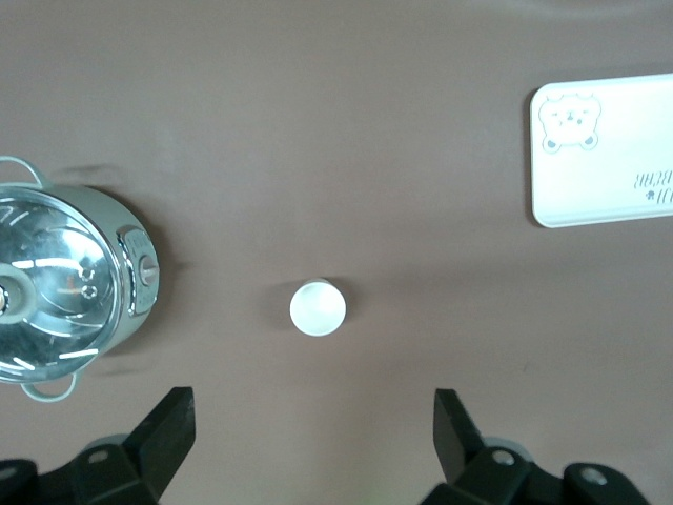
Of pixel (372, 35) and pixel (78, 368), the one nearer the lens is pixel (78, 368).
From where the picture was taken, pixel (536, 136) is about 64 cm away.
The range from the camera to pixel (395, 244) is 65 cm.
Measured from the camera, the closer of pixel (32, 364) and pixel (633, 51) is pixel (32, 364).
